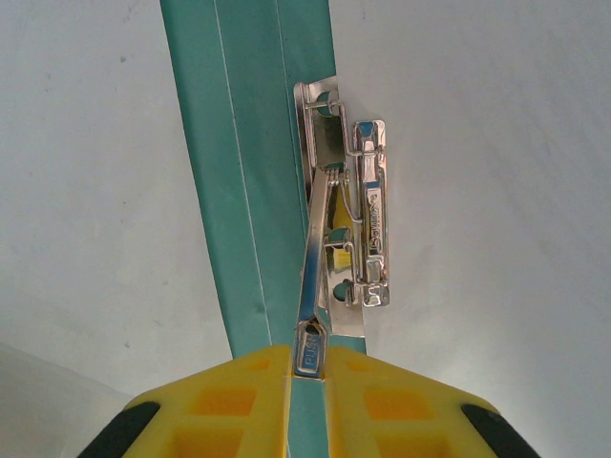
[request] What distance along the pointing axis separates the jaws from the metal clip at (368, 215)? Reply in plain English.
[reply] Approx. 54 mm.
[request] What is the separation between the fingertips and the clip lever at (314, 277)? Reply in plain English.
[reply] Estimated at 22 mm.
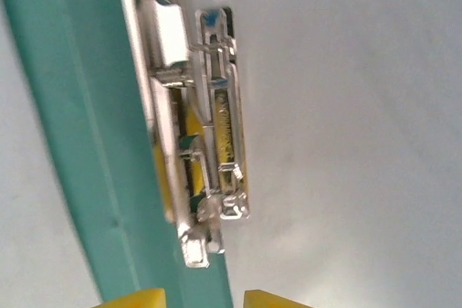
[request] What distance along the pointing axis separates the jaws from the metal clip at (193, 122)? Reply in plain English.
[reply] Approx. 45 mm.
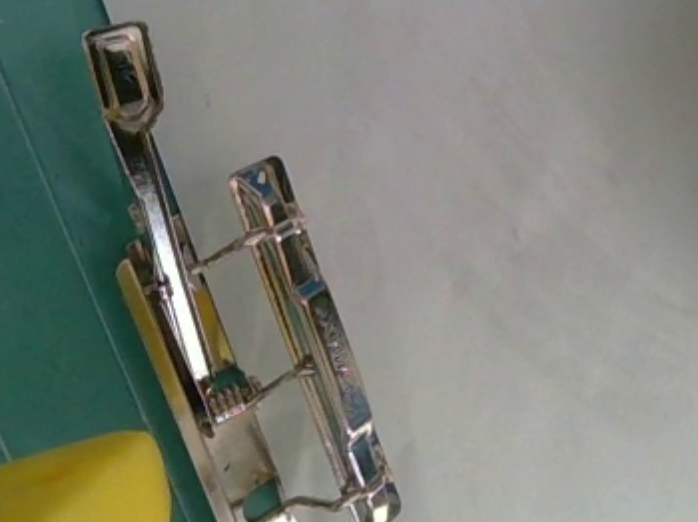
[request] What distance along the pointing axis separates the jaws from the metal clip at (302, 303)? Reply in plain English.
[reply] Approx. 35 mm.
